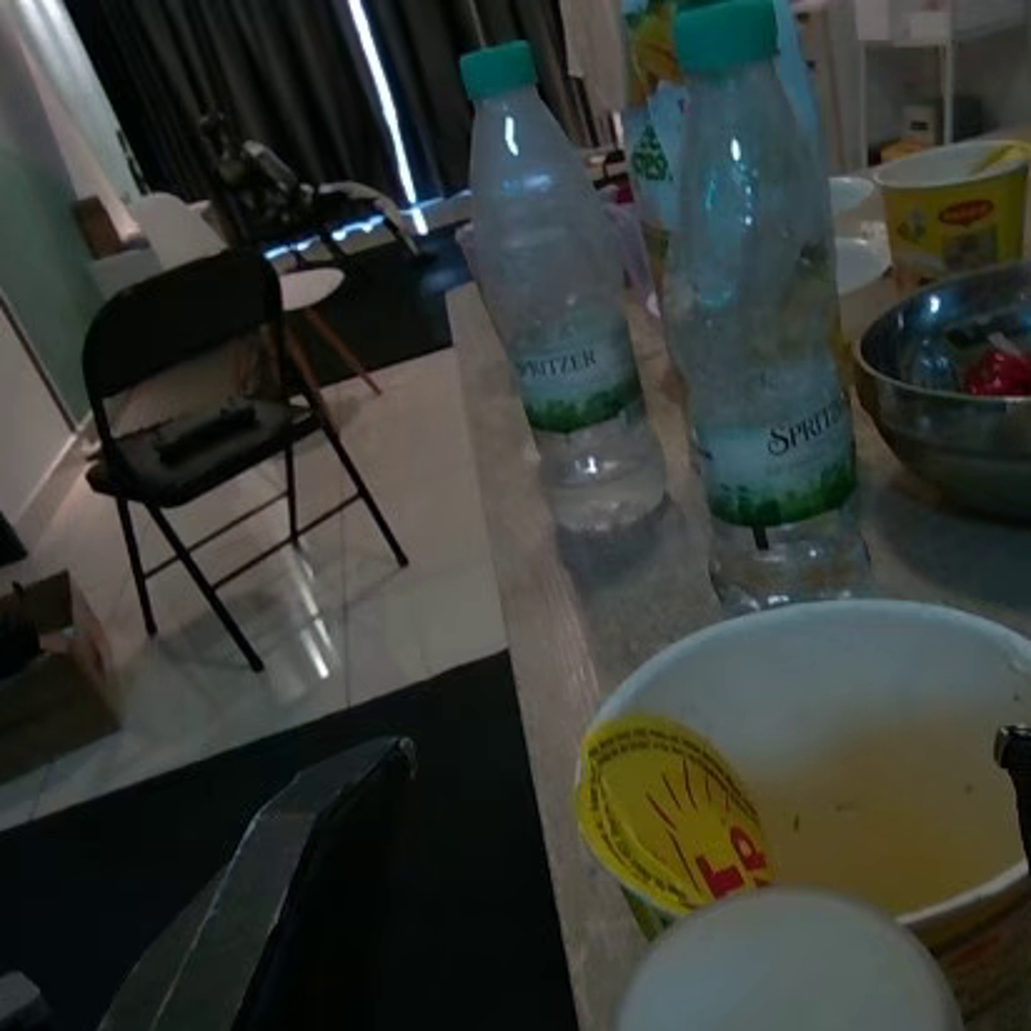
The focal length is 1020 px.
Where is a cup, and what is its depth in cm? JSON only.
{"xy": [952, 198], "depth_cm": 53.7}
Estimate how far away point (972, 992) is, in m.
0.167
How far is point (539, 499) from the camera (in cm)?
56.3
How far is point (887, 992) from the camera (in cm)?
10.4
